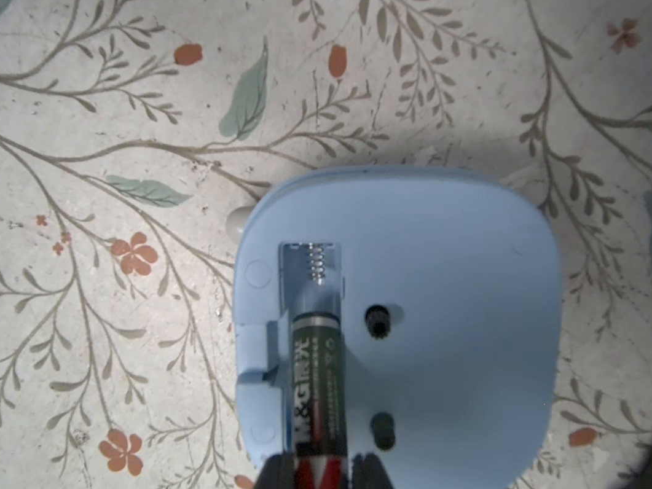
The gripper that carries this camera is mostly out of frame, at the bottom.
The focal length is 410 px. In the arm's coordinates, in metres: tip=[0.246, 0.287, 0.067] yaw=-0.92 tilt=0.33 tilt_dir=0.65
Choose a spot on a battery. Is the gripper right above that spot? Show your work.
Battery: pixel (316, 391)
Where the gripper would land: (330, 476)
Gap right in the picture ≈ -0.003 m
Gap up in the picture ≈ 0.015 m
Picture right, in the arm's axes = (cos(yaw), sin(yaw)) = (cos(-0.92), sin(-0.92)) = (0.606, -0.796)
Picture up, in the arm's axes = (-sin(yaw), cos(yaw)) = (0.796, 0.606)
Move = gap right * picture right + gap up * picture up = -0.003 * (0.606, -0.796) + 0.015 * (0.796, 0.606) = (0.010, 0.011) m
Goal = tip + move = (0.246, 0.287) + (0.010, 0.011) = (0.256, 0.298) m
Length of the move = sqrt(0.010^2 + 0.011^2) = 0.015 m
Lined up (within 0.02 m)? 0.015 < 0.02, so yes
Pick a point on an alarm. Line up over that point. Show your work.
Alarm: pixel (457, 326)
Where the gripper would land: (330, 476)
Gap right in the picture ≈ 0.034 m
Gap up in the picture ≈ 0.027 m
Picture right, in the arm's axes = (cos(yaw), sin(yaw)) = (cos(-0.92), sin(-0.92)) = (0.606, -0.796)
Picture up, in the arm's axes = (-sin(yaw), cos(yaw)) = (0.796, 0.606)
Move = gap right * picture right + gap up * picture up = 0.034 * (0.606, -0.796) + 0.027 * (0.796, 0.606) = (0.042, -0.011) m
Goal = tip + move = (0.246, 0.287) + (0.042, -0.011) = (0.288, 0.276) m
Length of the move = sqrt(0.042^2 + (-0.011)^2) = 0.043 m
Already lined up (within 0.02 m)? 0.043 >= 0.02, so no
